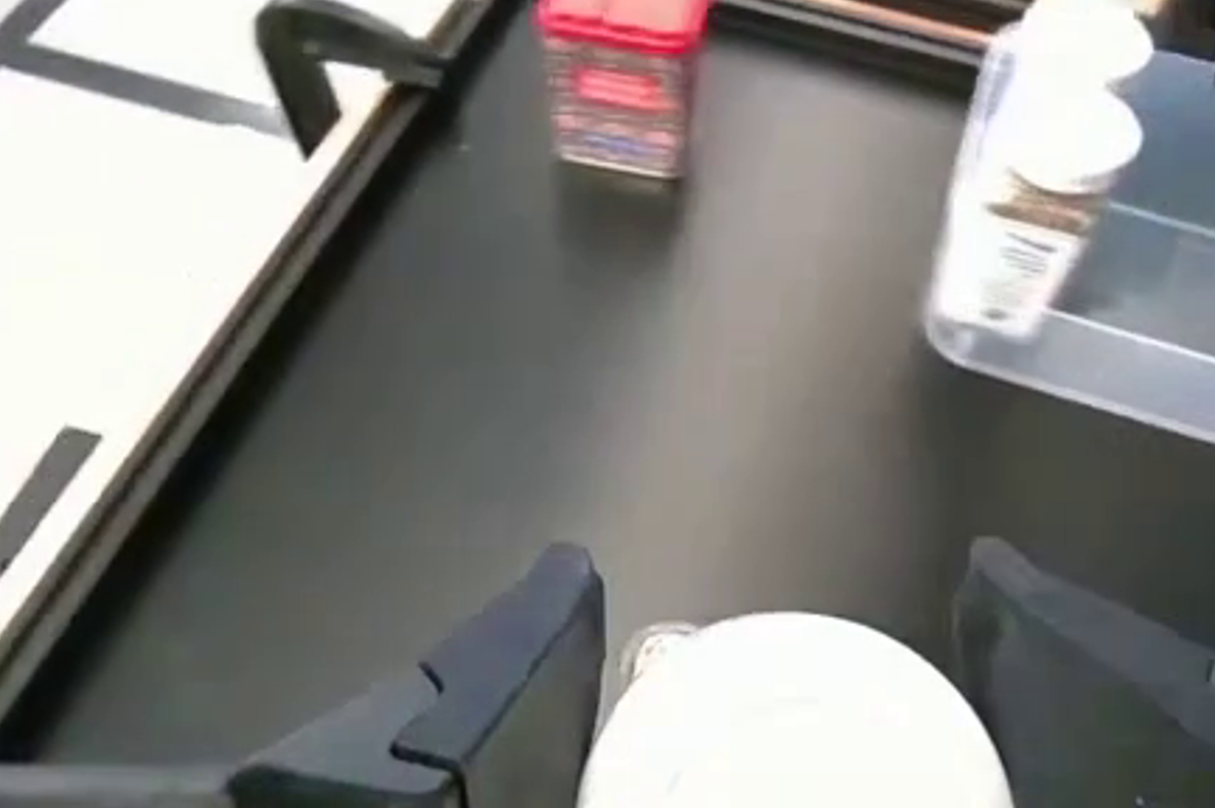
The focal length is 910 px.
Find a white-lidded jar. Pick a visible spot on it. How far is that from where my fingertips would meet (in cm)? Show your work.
Where the fingertips would meet: at (777, 591), depth ~ 11.0 cm
White-lidded jar: at (792, 792), depth ~ 7.8 cm
Ahead = object depth - fingertip depth = 7.8 - 11.0 = -3.2 cm
Right of the fingertips ~ -0.2 cm
Down from the fingertips ~ 1.2 cm
Total distance = sqrt(ahead**2 + right**2 + down**2) = sqrt((-3.2)**2 + (-0.2)**2 + 1.2**2) = 3.4 cm
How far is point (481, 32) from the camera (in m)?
0.483
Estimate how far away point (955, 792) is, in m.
0.079
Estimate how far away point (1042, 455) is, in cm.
38.9
